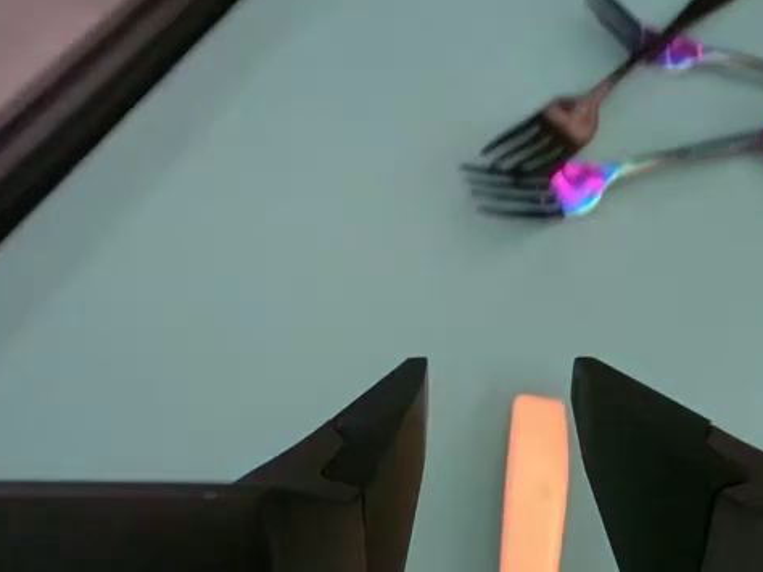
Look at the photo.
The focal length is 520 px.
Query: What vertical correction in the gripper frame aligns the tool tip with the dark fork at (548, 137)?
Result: 4.0 centimeters up
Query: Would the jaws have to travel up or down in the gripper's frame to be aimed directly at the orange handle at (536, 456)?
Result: down
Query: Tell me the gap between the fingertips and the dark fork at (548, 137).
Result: 13.9 centimeters
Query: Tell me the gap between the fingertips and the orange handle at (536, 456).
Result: 7.2 centimeters
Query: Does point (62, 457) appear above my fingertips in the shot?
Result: no
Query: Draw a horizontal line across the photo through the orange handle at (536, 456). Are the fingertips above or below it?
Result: above
